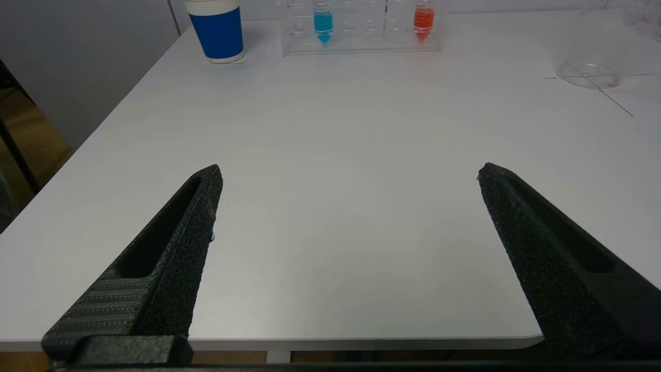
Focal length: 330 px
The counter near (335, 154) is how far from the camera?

Somewhere near 32.8 cm.

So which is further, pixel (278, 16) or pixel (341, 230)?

I'd go with pixel (278, 16).

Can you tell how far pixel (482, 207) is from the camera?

Maybe 27.3 cm.

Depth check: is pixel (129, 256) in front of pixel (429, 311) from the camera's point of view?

Yes.

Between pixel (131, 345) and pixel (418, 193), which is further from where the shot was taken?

That's pixel (418, 193).

